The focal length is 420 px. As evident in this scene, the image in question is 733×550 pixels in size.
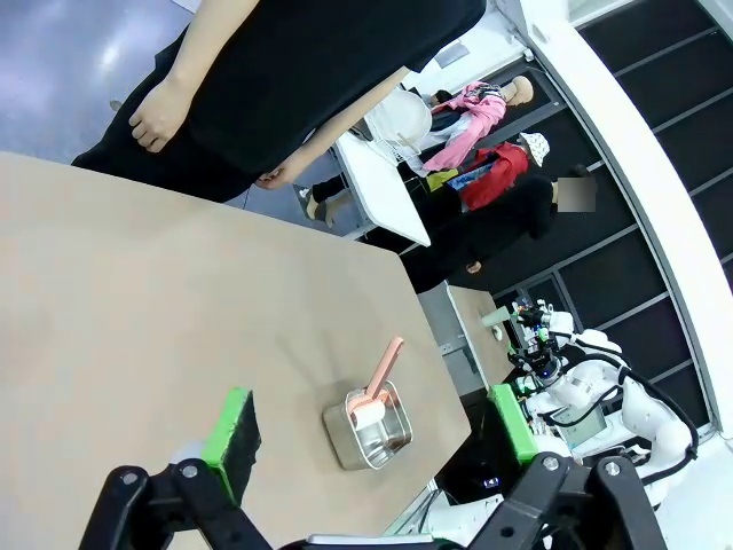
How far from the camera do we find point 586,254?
3.55 metres

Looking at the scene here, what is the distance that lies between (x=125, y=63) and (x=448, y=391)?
2.14 metres

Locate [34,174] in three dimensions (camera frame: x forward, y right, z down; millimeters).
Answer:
(356, -375, -122)

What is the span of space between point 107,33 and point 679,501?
200.94 inches

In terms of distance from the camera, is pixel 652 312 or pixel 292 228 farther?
pixel 652 312

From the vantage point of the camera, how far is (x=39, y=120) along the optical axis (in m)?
1.16

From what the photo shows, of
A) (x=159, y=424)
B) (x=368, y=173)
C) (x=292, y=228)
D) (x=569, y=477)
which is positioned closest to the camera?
(x=569, y=477)

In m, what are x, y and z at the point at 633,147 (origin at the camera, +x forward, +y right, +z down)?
(3.167, 2.498, -1.249)

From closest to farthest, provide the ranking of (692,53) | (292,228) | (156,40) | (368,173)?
(292,228) → (368,173) → (156,40) → (692,53)

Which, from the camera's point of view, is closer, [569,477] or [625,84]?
[569,477]

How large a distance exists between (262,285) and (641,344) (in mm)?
3837

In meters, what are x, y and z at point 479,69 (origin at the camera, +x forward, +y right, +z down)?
(4.173, 1.292, -2.400)

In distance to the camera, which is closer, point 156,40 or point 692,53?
point 156,40

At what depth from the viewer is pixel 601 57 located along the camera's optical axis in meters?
3.24

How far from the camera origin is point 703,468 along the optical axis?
100.86 inches

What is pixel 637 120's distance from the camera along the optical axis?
313.7 cm

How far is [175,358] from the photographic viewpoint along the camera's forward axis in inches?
17.45

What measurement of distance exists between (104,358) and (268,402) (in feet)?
0.79

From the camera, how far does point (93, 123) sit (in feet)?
4.66

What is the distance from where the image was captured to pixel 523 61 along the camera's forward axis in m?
3.94

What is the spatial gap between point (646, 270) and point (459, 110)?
7.940 feet

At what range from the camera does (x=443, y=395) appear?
3.562 feet

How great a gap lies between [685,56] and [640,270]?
2259mm
